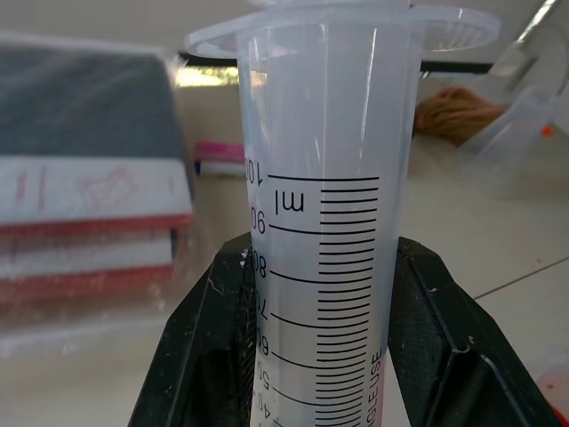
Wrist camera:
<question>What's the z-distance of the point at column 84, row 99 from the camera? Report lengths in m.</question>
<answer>approximately 0.313 m</answer>
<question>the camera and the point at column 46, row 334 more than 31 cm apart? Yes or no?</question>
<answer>no</answer>
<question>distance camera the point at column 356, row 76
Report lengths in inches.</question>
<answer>approximately 2.5 in</answer>
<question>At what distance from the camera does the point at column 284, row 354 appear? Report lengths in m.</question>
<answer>approximately 0.082 m</answer>
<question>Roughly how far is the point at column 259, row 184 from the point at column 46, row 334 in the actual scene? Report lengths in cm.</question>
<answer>approximately 24.9 cm</answer>
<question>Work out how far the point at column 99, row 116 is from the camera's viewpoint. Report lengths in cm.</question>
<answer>approximately 30.5 cm</answer>
